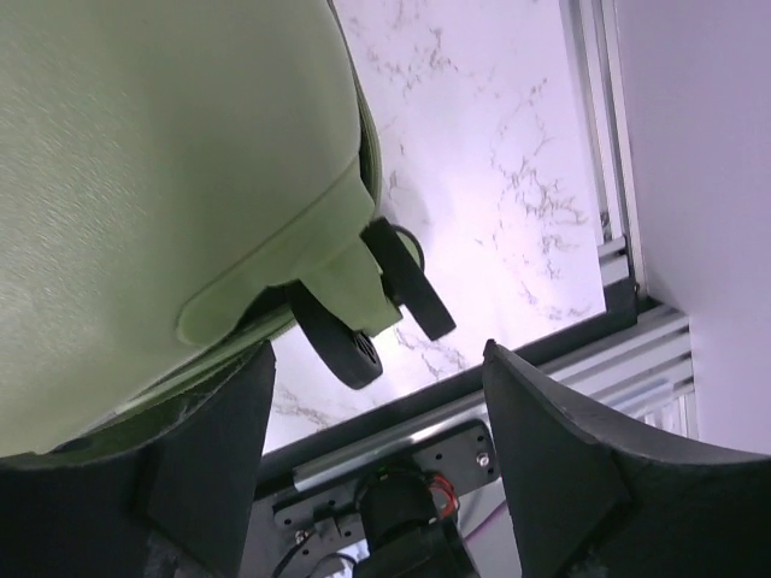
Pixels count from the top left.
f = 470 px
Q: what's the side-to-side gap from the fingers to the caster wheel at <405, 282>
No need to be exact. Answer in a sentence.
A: The TCP must translate sideways to align with the caster wheel at <405, 282>, by 1 cm right.
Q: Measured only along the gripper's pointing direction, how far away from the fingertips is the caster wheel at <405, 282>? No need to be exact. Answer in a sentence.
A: The approach depth from the fingertips to the caster wheel at <405, 282> is about 3 cm.
